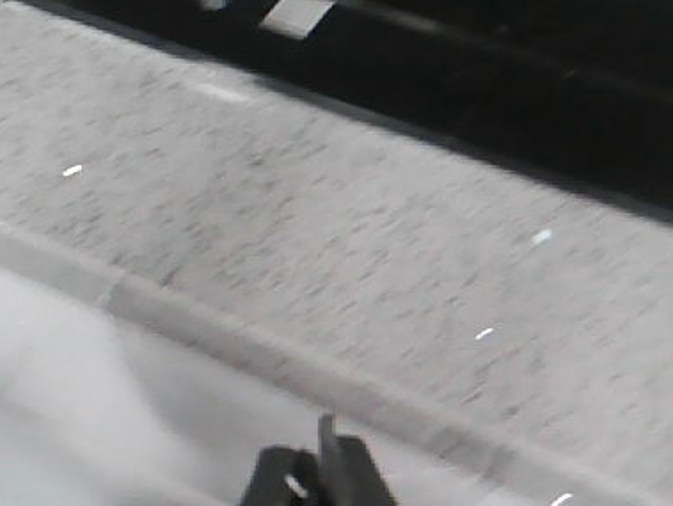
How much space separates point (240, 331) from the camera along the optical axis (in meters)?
0.266

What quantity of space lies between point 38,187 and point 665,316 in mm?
204

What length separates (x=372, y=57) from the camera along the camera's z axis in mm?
312

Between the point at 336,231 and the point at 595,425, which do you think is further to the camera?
the point at 336,231

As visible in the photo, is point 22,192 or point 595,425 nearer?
point 595,425

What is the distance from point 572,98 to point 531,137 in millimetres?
22

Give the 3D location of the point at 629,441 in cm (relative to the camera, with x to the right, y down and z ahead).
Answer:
(8.1, 5.2, 24.7)

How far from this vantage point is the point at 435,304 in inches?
10.60

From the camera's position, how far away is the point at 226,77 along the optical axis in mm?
314

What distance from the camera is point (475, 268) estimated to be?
0.275 m

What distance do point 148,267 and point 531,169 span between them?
128 millimetres

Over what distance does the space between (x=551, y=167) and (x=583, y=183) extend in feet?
0.037

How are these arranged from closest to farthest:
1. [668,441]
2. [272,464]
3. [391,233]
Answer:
[272,464], [668,441], [391,233]

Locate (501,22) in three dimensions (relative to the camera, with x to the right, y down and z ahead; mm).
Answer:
(59, -82, 319)

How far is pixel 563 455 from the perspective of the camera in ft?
0.804

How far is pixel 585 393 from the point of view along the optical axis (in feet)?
0.833

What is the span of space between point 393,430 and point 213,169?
10.6 cm

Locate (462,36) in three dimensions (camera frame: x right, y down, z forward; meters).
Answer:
(0.045, -0.077, 0.316)

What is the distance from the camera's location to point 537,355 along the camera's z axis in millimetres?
260

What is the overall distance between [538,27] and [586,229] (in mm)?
82

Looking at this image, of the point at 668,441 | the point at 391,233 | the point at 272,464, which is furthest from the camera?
the point at 391,233

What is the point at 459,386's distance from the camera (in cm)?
25.6
